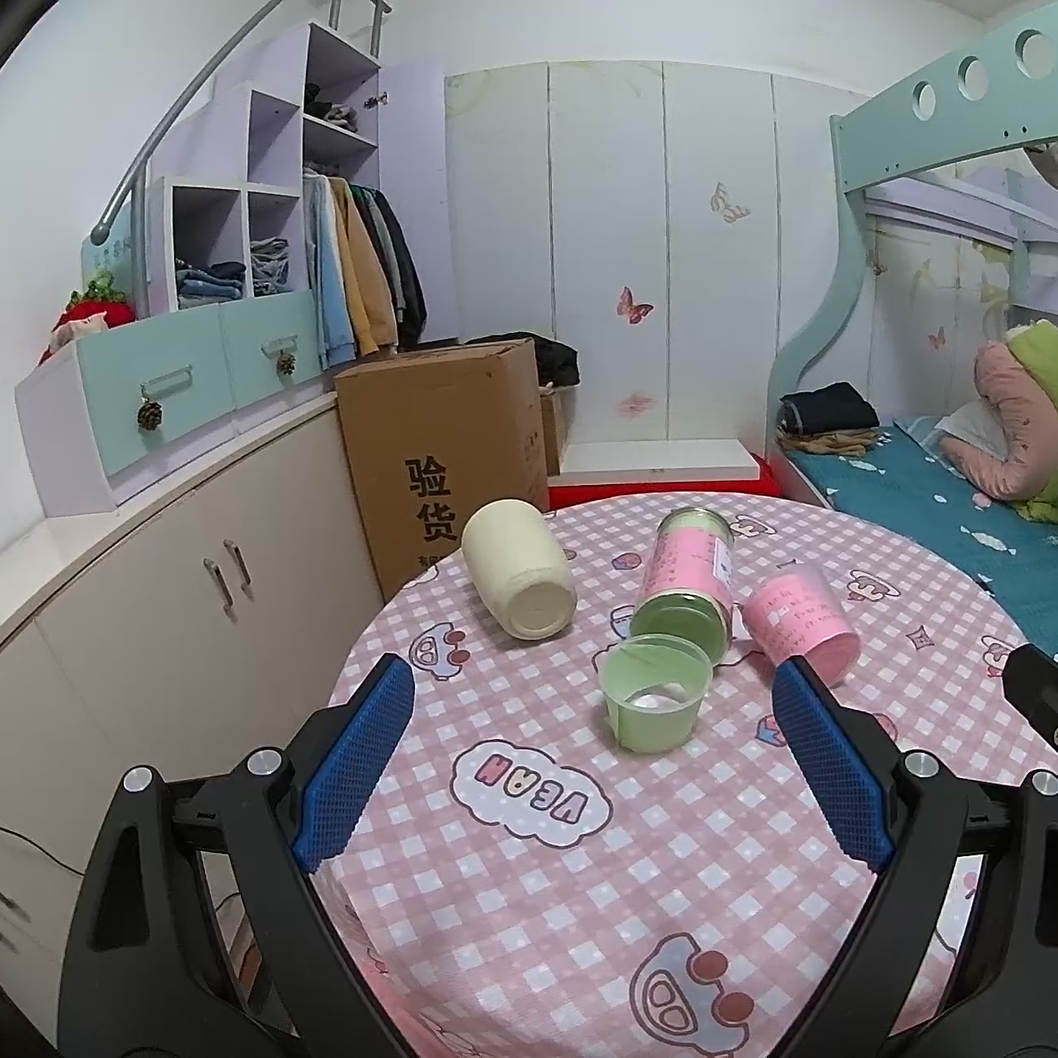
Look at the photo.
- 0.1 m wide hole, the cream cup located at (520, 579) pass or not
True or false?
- True
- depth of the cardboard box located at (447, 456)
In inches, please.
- Roughly 43.8 in from the viewpoint.
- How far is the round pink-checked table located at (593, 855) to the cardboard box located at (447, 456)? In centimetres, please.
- About 101.4 cm.
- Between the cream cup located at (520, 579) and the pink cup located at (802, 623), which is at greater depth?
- The cream cup is the more distant one.
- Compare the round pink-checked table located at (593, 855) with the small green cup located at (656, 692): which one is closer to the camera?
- That's the round pink-checked table.
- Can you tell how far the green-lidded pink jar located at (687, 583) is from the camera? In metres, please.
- About 0.317 m.
